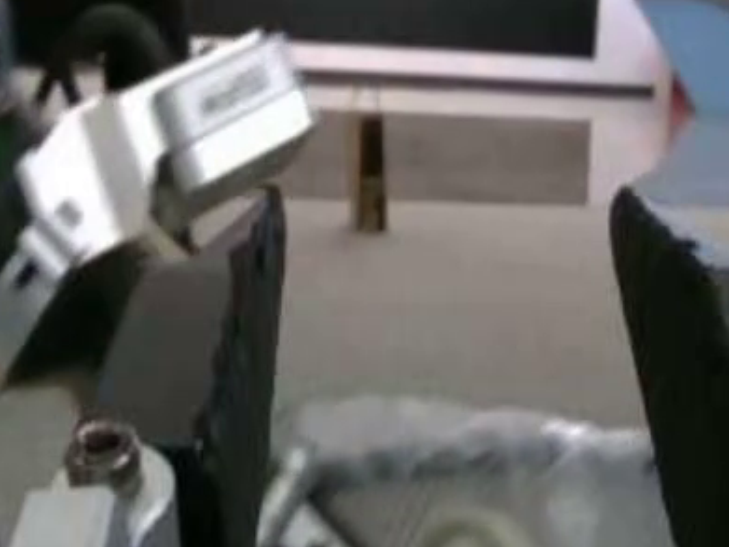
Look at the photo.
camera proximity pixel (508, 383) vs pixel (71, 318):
pixel (71, 318)
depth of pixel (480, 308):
1.99 m
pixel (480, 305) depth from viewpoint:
2.02 m
